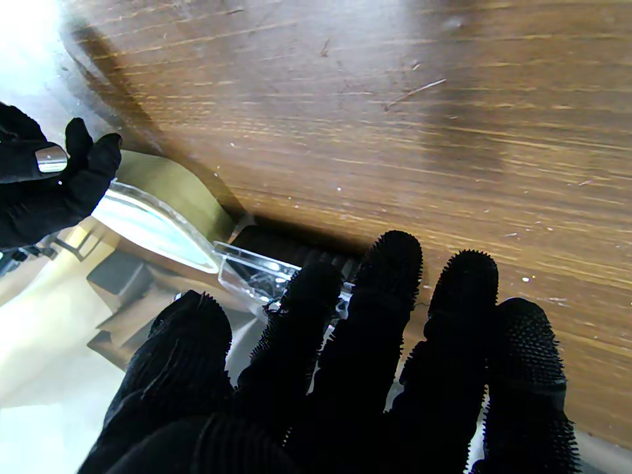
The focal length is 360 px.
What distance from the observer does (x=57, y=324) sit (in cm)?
78.6

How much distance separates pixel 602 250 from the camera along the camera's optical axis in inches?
5.93

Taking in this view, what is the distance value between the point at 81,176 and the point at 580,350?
0.336 metres

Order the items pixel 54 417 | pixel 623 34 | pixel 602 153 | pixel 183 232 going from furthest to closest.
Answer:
pixel 54 417 → pixel 183 232 → pixel 602 153 → pixel 623 34

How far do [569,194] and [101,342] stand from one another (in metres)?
0.824

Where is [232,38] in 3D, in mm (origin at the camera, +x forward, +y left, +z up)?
(148, 34, 80)

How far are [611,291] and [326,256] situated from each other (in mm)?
163

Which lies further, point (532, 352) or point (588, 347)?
point (588, 347)

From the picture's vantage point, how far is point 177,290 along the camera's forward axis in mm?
730

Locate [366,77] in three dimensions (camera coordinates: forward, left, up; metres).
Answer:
(0.133, -0.018, 0.058)

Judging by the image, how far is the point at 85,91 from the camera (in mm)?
252

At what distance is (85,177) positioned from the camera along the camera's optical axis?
223 millimetres

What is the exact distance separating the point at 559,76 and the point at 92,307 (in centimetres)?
91.1

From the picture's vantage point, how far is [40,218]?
0.222 metres

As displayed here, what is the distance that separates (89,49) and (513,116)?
8.72 inches

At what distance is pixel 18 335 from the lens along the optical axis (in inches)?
31.47

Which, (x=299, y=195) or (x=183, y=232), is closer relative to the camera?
(x=299, y=195)

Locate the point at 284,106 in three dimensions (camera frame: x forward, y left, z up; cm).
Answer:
(16.9, 1.5, 6.0)

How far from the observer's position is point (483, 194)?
0.156 meters

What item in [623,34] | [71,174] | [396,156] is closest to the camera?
[623,34]

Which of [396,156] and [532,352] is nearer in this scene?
[532,352]

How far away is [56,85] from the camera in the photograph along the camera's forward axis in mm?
268

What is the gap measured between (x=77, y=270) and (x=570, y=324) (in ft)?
3.226
